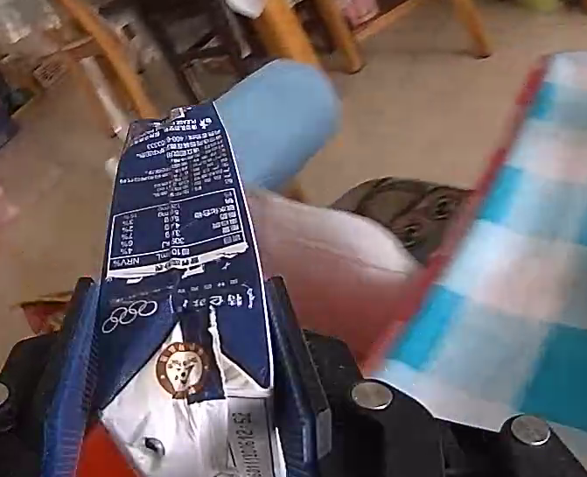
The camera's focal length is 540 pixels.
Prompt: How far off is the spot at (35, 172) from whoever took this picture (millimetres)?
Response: 2183 mm

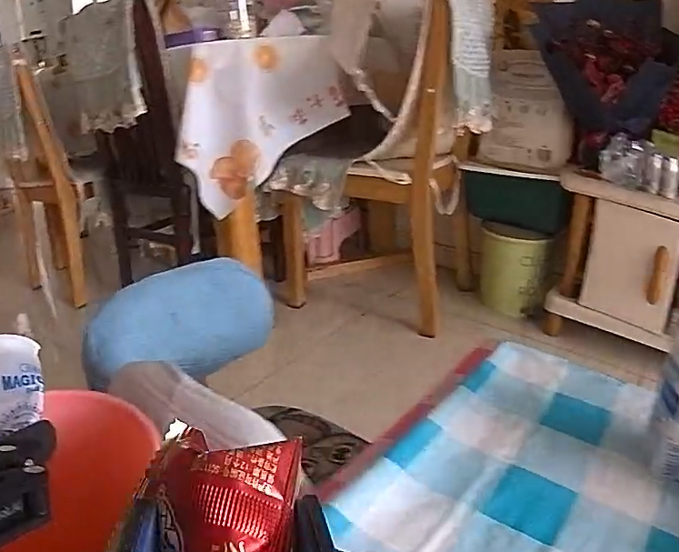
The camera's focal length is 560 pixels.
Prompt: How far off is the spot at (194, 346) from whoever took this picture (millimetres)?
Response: 634 mm

